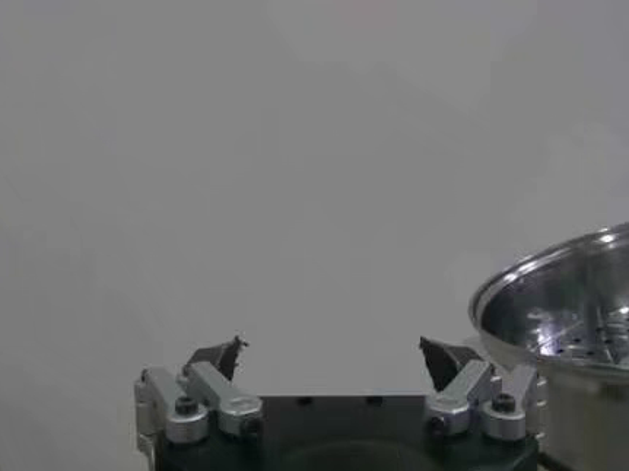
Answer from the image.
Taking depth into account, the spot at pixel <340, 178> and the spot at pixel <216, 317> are 228 mm apart.
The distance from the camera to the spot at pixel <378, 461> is 133 mm.
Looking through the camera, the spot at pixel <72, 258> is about 582 mm away.
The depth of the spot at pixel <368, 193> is 562 mm.
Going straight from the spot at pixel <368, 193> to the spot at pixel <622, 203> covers 297 mm.
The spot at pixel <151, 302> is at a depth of 590 mm.
